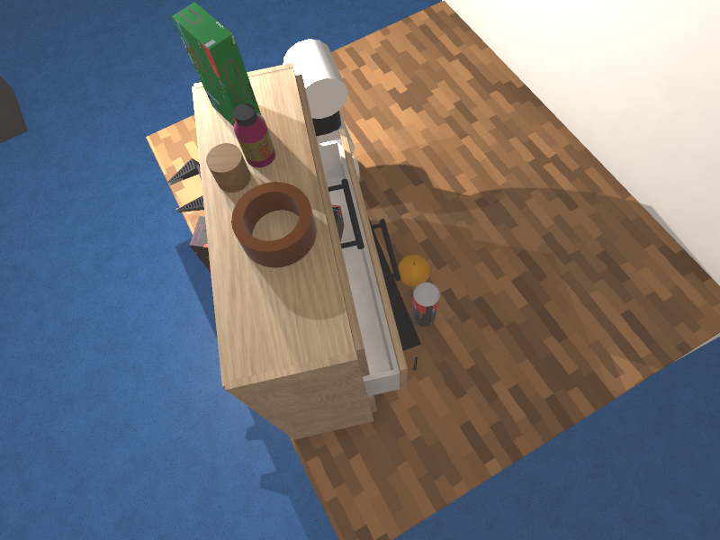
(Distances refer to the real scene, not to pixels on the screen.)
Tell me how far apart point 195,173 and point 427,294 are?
60.2 centimetres

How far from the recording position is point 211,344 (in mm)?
1855

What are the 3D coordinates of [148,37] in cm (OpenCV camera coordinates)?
(-102.9, -112.9, 254.3)

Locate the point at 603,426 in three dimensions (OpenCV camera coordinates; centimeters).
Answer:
(76.8, 49.2, 165.2)

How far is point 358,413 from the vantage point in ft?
3.20

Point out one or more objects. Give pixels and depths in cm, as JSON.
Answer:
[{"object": "box", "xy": [215, 60], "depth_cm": 68.1}, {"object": "cylinder", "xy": [229, 167], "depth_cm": 73.1}, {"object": "bottle", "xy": [253, 136], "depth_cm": 72.9}, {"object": "can", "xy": [425, 303], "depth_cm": 104.5}]

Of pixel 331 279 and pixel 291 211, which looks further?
pixel 291 211

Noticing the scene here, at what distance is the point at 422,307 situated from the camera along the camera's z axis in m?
1.06

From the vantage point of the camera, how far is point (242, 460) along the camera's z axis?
1681mm

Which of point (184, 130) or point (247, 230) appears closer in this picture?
point (247, 230)

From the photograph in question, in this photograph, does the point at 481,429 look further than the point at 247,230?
Yes

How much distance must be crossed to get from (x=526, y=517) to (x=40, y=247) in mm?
2011

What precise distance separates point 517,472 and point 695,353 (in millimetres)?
724

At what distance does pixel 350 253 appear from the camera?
1.06 m

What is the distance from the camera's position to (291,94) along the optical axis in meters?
0.85

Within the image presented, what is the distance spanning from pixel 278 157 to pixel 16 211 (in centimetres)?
187.6

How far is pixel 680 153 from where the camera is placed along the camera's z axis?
42.53 inches

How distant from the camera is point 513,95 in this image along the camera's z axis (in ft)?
4.67
